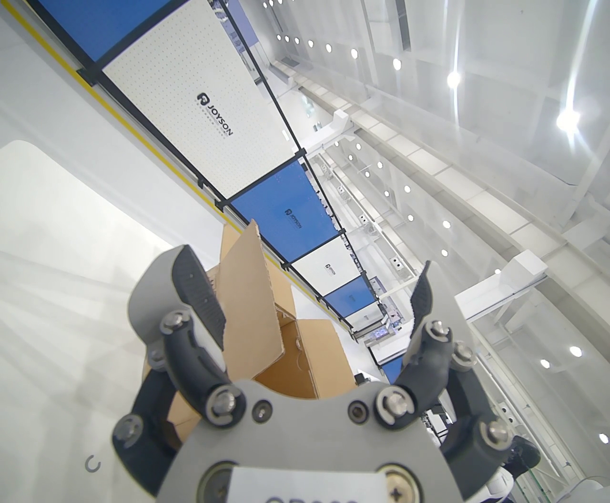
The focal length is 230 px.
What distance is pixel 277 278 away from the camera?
63.5cm

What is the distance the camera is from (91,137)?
1.374m

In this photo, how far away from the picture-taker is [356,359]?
513.4cm

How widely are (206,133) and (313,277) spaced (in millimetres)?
2904

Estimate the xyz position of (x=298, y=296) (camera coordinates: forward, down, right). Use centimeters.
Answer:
(377.4, 73.9, -20.0)

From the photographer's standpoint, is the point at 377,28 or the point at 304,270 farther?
the point at 377,28

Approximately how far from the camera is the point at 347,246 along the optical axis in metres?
3.928

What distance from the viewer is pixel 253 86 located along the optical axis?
6.434 ft

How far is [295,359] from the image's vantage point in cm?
57.6

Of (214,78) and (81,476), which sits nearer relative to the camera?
(81,476)

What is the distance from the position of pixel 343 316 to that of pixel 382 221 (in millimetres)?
5297

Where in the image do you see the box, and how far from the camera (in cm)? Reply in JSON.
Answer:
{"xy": [305, 352], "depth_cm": 57.7}

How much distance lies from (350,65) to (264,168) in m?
9.888

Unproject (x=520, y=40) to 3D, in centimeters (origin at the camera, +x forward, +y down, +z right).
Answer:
(464.5, -507.9, 502.2)

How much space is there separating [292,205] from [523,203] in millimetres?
8105

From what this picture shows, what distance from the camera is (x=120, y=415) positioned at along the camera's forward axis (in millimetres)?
288

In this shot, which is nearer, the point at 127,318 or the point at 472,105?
the point at 127,318

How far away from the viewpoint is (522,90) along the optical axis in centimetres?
538.4

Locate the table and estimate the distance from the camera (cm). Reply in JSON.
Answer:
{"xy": [63, 266], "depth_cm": 31.9}
